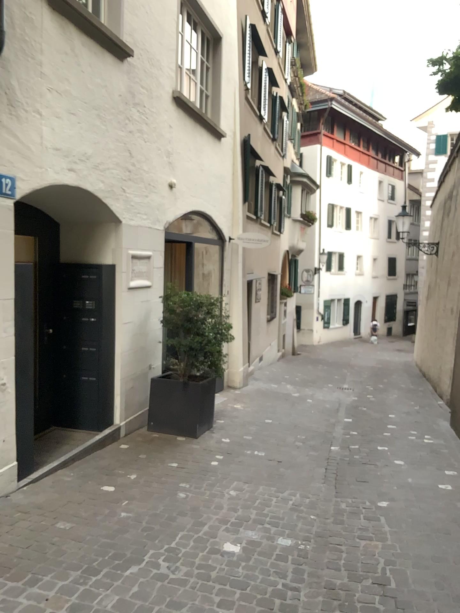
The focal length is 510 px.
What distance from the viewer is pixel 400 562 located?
3084 millimetres

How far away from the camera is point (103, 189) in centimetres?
489

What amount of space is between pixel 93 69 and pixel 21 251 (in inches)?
75.6

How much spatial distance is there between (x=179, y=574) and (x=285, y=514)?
111 centimetres

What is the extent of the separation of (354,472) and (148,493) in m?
1.90

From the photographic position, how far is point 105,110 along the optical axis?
486 cm

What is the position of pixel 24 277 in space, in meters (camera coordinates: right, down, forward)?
(-1.57, -0.20, 3.89)

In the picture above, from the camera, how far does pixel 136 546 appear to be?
3084 mm

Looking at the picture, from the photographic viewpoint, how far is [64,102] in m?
4.22

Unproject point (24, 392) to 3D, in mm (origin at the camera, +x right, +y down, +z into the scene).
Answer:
(-1592, 677, 3938)

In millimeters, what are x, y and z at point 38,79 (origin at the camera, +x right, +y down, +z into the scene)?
(-1454, -1704, 3865)

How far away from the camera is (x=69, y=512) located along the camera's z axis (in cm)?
347

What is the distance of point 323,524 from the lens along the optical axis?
3.57 m

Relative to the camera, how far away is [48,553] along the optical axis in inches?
115

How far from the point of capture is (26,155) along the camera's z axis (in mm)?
3783

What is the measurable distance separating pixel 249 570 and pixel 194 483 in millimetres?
1307
